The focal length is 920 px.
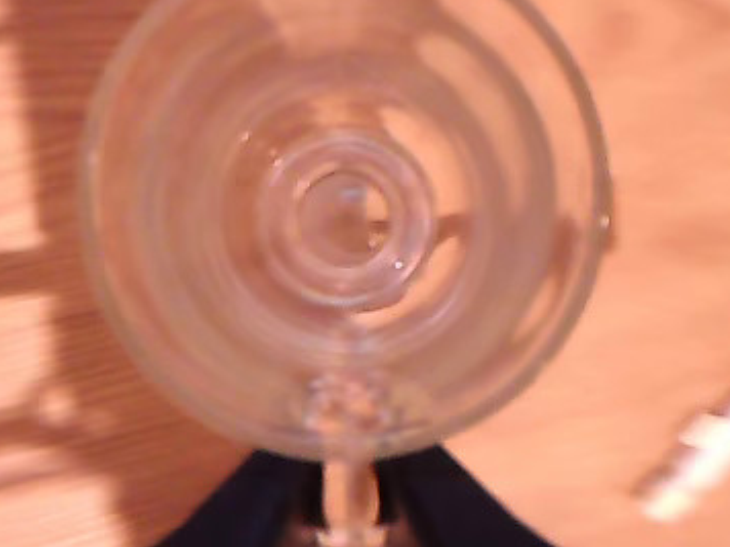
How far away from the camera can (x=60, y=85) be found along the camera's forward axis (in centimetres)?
23.2

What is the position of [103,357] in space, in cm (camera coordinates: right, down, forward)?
(-6.6, 2.1, 23.4)

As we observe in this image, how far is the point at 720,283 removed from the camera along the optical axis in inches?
10.21

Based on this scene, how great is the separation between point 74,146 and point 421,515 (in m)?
0.166

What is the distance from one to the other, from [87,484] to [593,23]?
0.181m

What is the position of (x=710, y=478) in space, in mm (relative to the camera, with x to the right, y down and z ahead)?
(93, 55, 259)

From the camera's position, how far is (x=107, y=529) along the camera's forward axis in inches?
9.22

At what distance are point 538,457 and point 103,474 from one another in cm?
11.3

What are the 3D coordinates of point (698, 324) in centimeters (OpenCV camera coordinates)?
(9.1, 1.4, 25.8)

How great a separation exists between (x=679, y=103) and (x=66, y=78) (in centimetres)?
16.4

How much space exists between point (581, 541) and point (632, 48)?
0.441 feet

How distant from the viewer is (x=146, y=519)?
0.773 ft

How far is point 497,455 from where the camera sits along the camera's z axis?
0.250 m

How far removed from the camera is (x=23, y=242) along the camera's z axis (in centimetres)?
23.1

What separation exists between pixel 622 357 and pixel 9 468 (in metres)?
0.162

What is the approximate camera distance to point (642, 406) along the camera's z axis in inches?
10.08

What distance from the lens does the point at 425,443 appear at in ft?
0.361

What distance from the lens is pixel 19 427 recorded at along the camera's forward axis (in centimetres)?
23.1
